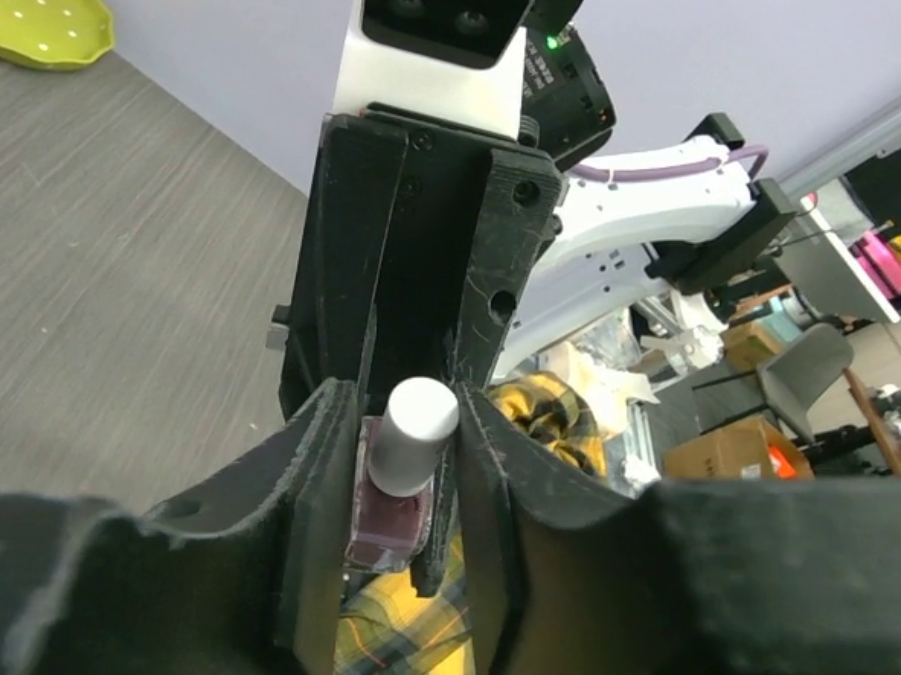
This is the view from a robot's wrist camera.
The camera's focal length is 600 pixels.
Should the hand be moved left or right to match up with the plaid sleeve at (394, 631)?
Left
How far forward, along the gripper's axis, is the plaid sleeve at (394, 631) from the tips of the jaws? Roughly is fine.
33 mm
How far are you from the white cap? Measure from the fingertips. Roughly is fine.
24 mm
